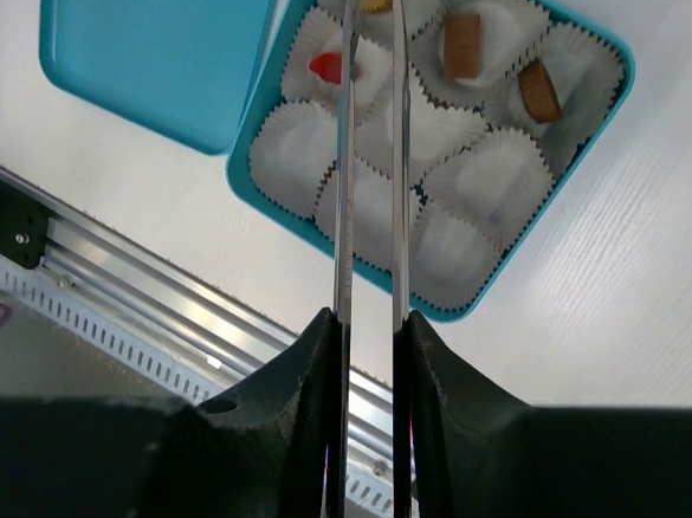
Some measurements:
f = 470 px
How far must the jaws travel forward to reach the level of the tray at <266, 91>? 0.190 m.
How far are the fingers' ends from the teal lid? 0.312 m.
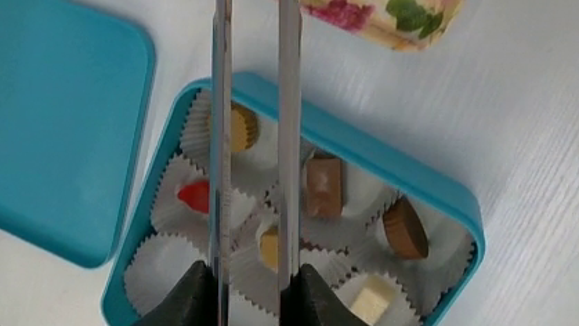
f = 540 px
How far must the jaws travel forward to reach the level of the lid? 0.235 m.
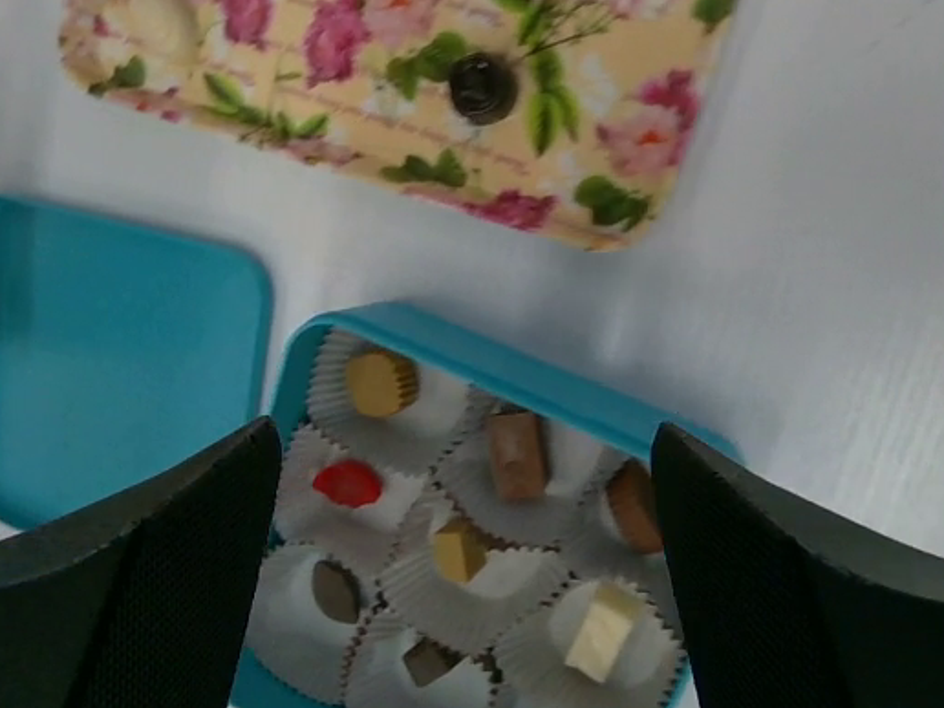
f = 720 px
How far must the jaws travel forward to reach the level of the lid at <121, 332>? 0.164 m.
